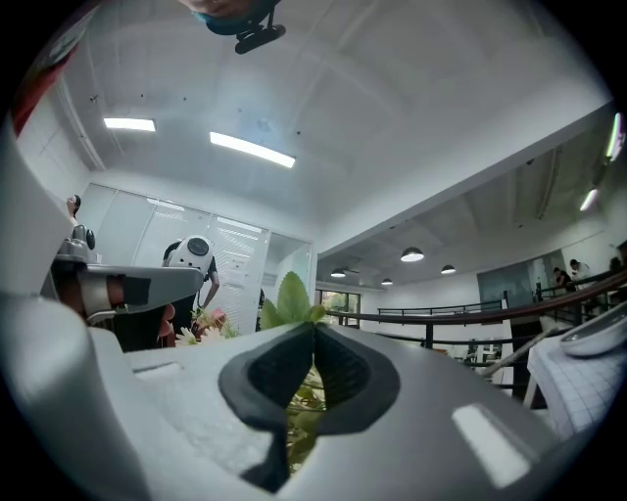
Tell me if point (245, 145) is farther away than point (318, 187). Reply YES or NO. NO
What's the depth to point (259, 208)? Tell me briefly. About 2.87 metres from the camera.
For this image, determine the depth of point (371, 179). Tell me briefly. Around 2.21 metres.
